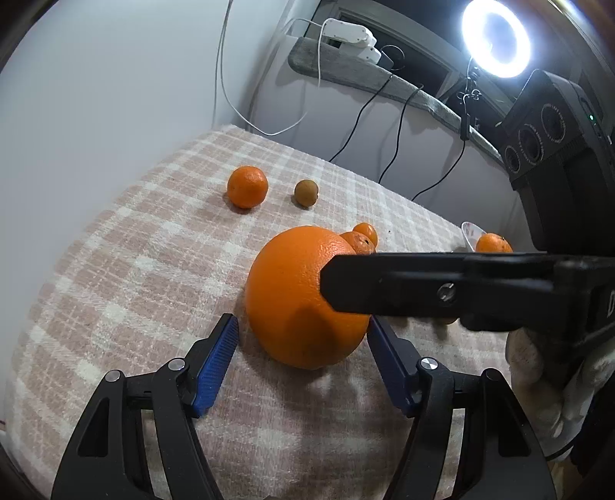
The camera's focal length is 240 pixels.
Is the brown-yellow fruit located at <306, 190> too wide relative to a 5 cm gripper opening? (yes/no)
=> no
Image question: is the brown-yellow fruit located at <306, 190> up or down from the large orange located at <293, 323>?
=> up
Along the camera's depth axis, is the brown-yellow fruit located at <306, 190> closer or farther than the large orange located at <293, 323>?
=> farther
